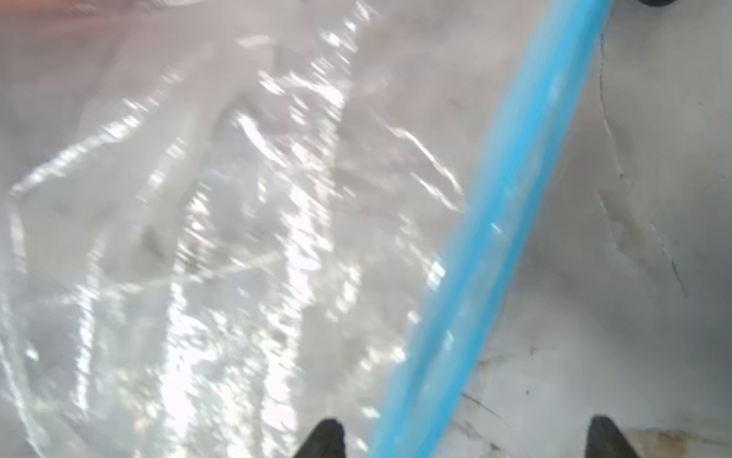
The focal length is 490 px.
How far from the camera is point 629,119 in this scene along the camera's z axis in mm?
171

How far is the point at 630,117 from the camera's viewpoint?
0.561 ft

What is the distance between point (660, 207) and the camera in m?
0.166

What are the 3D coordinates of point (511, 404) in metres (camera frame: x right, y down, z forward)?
(0.053, 0.058, 0.174)

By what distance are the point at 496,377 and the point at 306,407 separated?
0.223 ft

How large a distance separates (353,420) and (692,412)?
11.9 centimetres

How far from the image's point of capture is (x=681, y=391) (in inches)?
6.32

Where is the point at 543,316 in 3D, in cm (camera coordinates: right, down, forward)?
(6.6, 3.0, 17.3)

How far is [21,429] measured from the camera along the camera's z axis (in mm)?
214

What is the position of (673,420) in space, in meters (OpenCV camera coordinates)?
(0.108, 0.063, 0.160)

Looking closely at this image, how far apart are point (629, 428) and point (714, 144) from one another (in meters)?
0.104

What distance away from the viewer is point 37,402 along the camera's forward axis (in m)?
0.212

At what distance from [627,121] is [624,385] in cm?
9.2

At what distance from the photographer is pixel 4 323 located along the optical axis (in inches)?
8.50

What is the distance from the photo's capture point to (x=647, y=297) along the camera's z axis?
165mm

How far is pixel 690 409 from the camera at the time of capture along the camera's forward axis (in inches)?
6.28
